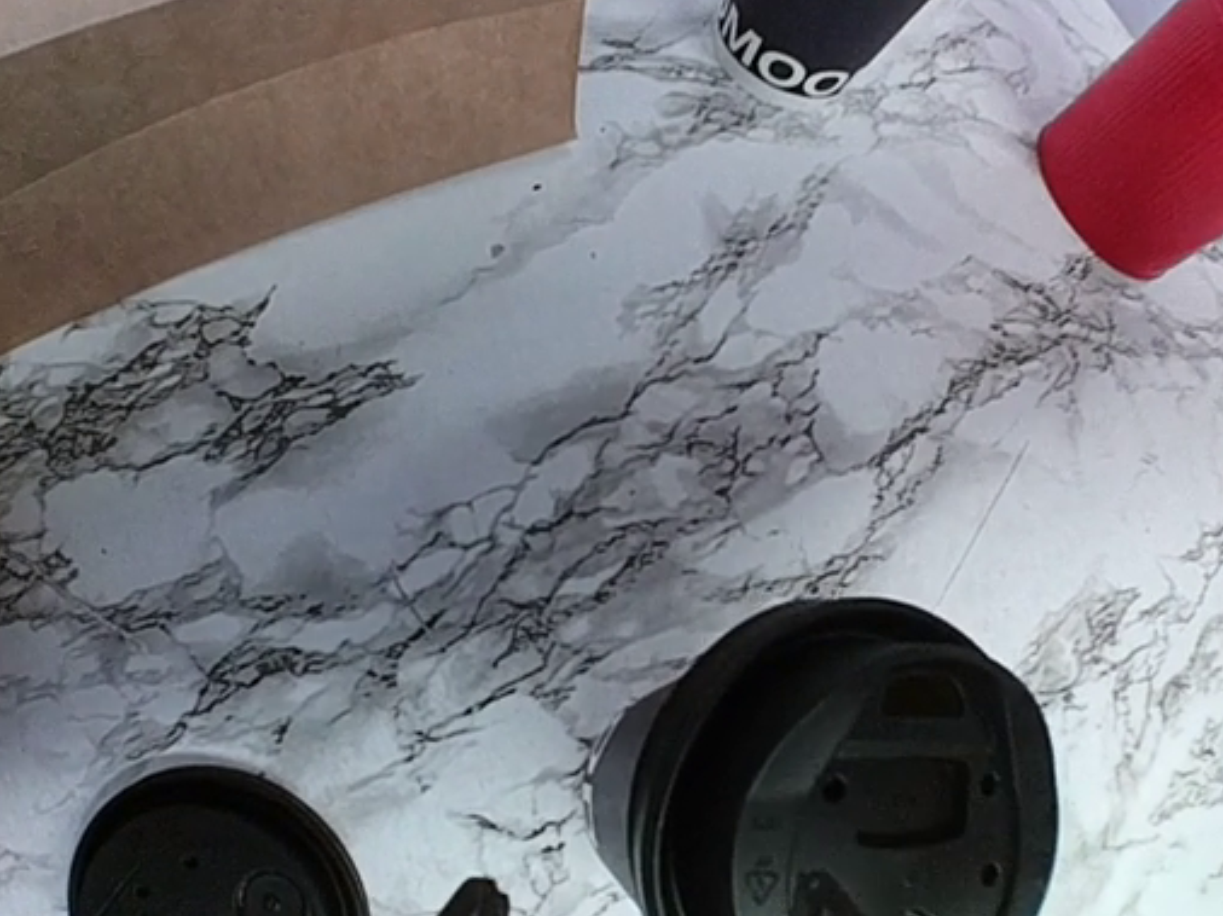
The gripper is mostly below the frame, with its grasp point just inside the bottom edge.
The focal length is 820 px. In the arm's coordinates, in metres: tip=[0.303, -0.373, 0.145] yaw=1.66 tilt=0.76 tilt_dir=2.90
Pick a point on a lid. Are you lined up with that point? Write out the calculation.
Lid: at (216, 895)
Going straight down, the gripper lands at: (509, 803)
Gap right in the image ≈ -0.081 m
Gap up in the image ≈ -0.027 m
Image right, in the arm's axes = (cos(yaw), sin(yaw)) = (cos(1.66), sin(1.66)) = (-0.089, 0.996)
Image up, in the arm's axes = (-sin(yaw), cos(yaw)) = (-0.996, -0.089)
Move = gap right · image right + gap up · image up = -0.081 · (-0.089, 0.996) + (-0.027) · (-0.996, -0.089) = (0.034, -0.078) m
Goal = tip + move = (0.303, -0.373) + (0.034, -0.078) = (0.337, -0.451) m
Length of the move = √(0.034² + (-0.078)²) = 0.085 m
Lined up (within 0.02 m)? 0.085 ≥ 0.02, so no
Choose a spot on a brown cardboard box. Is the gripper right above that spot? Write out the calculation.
Brown cardboard box: at (112, 90)
Going straight down, the gripper lands at: (509, 803)
Gap right in the image ≈ -0.117 m
Gap up in the image ≈ 0.162 m
Image right, in the arm's axes = (cos(yaw), sin(yaw)) = (cos(1.66), sin(1.66)) = (-0.089, 0.996)
Image up, in the arm's axes = (-sin(yaw), cos(yaw)) = (-0.996, -0.089)
Move = gap right · image right + gap up · image up = -0.117 · (-0.089, 0.996) + 0.162 · (-0.996, -0.089) = (-0.151, -0.131) m
Goal = tip + move = (0.303, -0.373) + (-0.151, -0.131) = (0.152, -0.504) m
Length of the move = √((-0.151)² + (-0.131)²) = 0.200 m
Lined up (within 0.02 m)? 0.200 ≥ 0.02, so no
